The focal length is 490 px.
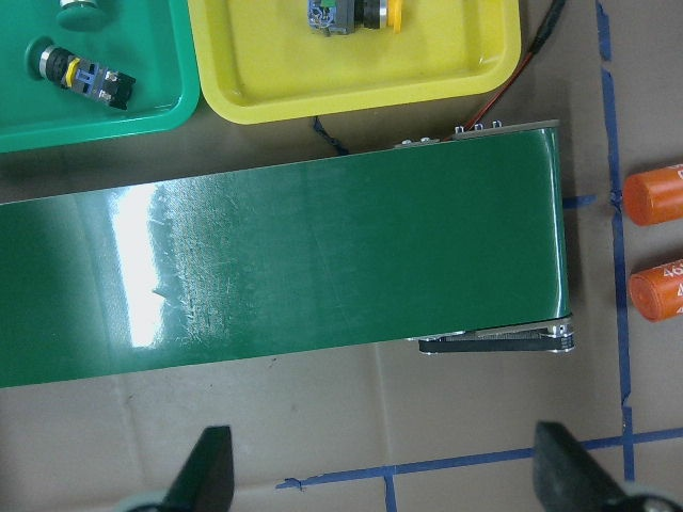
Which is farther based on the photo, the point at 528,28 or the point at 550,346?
the point at 528,28

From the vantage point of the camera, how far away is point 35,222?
38.2 centimetres

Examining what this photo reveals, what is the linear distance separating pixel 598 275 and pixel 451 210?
0.187 meters

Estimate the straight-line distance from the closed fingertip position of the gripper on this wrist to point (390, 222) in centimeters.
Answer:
24.0

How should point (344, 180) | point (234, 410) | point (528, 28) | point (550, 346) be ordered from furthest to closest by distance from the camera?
1. point (234, 410)
2. point (528, 28)
3. point (550, 346)
4. point (344, 180)

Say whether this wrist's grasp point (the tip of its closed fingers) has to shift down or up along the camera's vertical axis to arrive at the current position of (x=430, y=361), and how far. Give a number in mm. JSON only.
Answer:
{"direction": "down", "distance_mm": 45}

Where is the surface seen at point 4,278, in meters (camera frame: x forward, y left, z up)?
(0.388, 0.271, -0.021)

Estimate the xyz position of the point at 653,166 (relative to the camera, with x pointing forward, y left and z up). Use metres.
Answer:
(0.452, -0.281, 0.079)

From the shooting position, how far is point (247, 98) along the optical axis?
0.432 m

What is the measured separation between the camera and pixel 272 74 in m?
0.433

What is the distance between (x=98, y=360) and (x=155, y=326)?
0.181 feet

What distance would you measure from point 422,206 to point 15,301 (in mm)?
331

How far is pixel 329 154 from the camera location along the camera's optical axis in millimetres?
448

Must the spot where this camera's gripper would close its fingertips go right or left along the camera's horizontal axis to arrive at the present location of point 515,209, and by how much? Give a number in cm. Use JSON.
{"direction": "right", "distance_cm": 11.9}

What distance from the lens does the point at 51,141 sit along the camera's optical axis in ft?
1.374

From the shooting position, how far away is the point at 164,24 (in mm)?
425

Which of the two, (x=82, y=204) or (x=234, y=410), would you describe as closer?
(x=82, y=204)

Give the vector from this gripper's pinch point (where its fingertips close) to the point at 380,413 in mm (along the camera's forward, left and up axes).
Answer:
(326, -21, -98)

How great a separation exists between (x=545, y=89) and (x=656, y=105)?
0.338 feet

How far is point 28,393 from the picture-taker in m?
0.482

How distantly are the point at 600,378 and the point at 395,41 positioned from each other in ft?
1.225

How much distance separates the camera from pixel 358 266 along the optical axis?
38.8 centimetres

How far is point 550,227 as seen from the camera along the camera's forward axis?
0.384 m

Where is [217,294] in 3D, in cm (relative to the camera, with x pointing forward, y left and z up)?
(39.1, 10.4, -3.4)

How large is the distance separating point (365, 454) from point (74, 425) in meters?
0.291

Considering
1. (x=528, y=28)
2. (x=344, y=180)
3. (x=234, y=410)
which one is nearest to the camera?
(x=344, y=180)

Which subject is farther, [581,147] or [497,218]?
[581,147]
